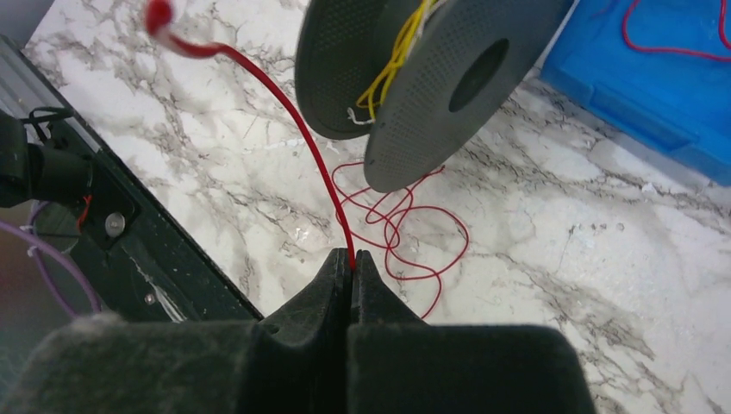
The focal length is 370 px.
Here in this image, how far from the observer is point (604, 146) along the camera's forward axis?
12.04 inches

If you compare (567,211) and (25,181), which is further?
(25,181)

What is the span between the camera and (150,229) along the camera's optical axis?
43.3cm

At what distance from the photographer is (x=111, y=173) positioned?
0.461m

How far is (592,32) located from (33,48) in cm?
70.1

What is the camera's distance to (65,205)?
459 mm

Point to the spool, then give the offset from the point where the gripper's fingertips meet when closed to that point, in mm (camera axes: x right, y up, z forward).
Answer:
(432, 96), offset (40, 79, 49)

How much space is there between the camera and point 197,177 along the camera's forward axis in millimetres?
421

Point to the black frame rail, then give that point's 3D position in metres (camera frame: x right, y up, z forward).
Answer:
(156, 260), at (-0.241, -0.058, 0.424)

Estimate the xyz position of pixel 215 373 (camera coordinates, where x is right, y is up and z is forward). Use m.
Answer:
(-0.013, -0.014, 0.031)

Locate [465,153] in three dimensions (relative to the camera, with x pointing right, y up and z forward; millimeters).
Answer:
(89, 50, 338)

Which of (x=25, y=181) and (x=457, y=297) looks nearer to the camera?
(x=457, y=297)

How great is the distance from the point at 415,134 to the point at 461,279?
15.9 centimetres

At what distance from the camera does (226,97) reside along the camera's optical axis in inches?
16.57

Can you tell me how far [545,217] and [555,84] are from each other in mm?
107

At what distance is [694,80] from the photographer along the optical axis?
0.948ft

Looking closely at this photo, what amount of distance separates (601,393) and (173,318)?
0.410 metres

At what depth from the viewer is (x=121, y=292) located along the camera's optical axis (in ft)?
1.412

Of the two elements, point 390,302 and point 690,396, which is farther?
point 690,396
